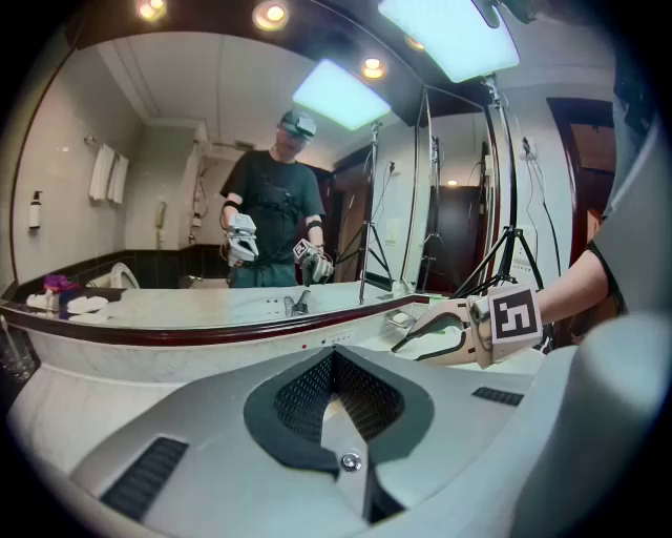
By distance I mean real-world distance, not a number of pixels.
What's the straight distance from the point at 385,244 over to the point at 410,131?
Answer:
885 mm.
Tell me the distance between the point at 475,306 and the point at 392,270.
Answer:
872 mm.
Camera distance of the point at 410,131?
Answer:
891 mm.
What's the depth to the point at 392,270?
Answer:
1017 mm.
